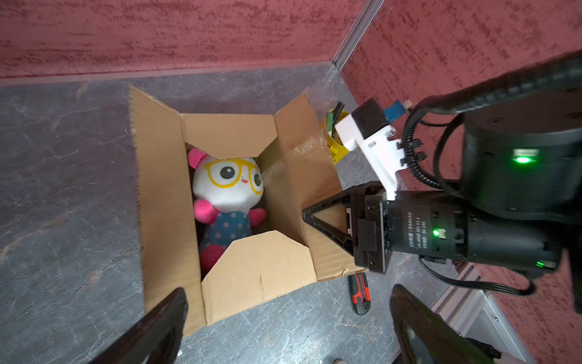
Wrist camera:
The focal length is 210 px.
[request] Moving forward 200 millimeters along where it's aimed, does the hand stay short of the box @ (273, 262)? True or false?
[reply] false
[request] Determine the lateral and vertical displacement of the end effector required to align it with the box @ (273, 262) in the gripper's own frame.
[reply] left 15 millimeters, down 94 millimeters
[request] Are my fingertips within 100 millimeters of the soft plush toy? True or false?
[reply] false
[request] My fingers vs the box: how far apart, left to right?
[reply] left 15 millimeters
